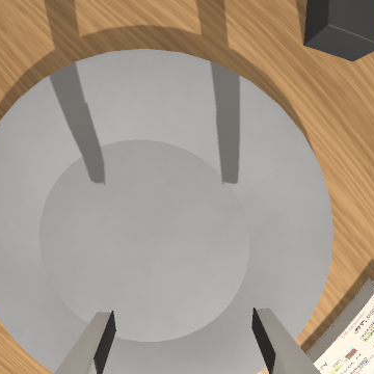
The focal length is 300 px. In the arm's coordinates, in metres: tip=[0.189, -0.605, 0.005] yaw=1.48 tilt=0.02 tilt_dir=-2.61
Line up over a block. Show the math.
Block: at (344, 27)
Spot straight below the gripper: (183, 274)
Gap right in the image ≈ 0.086 m
Gap up in the image ≈ 0.137 m
Image right, in the arm's axes = (cos(yaw), sin(yaw)) = (cos(1.48), sin(1.48)) = (0.091, 0.996)
Image up, in the arm's axes = (-sin(yaw), cos(yaw)) = (-0.996, 0.091)
Move = gap right × image right + gap up × image up = 0.086 × (0.091, 0.996) + 0.137 × (-0.996, 0.091) = (-0.129, 0.098) m
Goal = tip + move = (0.189, -0.605) + (-0.129, 0.098) = (0.060, -0.507) m
Distance to move = √((-0.129)² + 0.098²) = 0.162 m
Lined up before moving (within 0.02 m)? 0.162 ≥ 0.02, so no
